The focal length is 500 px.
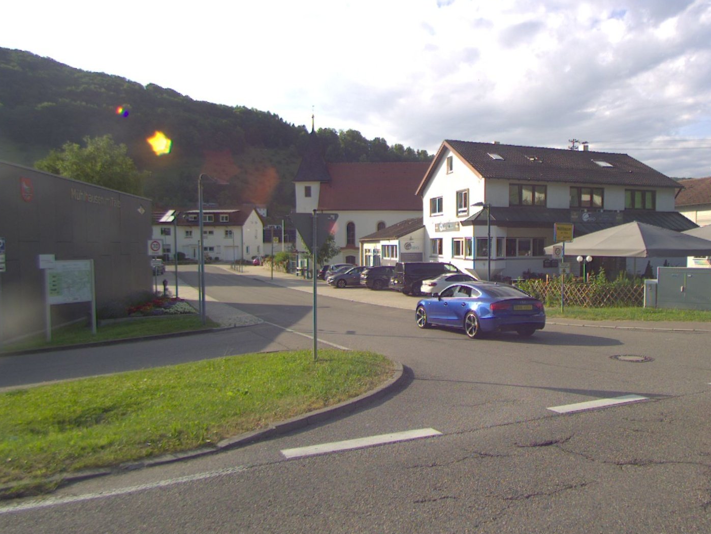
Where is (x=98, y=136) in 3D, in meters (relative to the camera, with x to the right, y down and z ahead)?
(-27.68, -13.62, 57.96)

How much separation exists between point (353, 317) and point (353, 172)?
170 ft

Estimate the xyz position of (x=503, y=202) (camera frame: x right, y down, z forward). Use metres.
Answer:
(9.42, -3.98, 31.04)

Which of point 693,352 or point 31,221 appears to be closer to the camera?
point 693,352

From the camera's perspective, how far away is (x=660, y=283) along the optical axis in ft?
58.2

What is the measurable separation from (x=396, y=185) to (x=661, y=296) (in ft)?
162

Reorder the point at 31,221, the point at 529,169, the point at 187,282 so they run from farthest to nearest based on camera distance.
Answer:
the point at 187,282 → the point at 529,169 → the point at 31,221

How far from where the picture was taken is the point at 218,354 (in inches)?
401

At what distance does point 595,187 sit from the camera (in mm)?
33665

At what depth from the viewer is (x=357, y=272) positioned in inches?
1511

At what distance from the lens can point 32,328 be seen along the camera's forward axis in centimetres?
1964

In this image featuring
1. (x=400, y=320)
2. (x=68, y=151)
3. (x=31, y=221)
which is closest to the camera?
(x=400, y=320)

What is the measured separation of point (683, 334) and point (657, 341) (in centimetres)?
176

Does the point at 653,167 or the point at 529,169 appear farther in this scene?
the point at 653,167

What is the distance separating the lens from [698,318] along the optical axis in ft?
45.9

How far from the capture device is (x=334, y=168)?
68219mm

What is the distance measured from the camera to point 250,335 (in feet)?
46.4

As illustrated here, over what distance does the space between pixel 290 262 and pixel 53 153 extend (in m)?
32.6

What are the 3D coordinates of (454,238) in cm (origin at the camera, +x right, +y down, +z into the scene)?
(727, -199, 3573)

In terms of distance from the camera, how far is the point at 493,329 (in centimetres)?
1212

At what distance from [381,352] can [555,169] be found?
2816cm

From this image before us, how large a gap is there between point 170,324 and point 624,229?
18.9 m

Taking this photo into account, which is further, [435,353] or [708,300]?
[708,300]
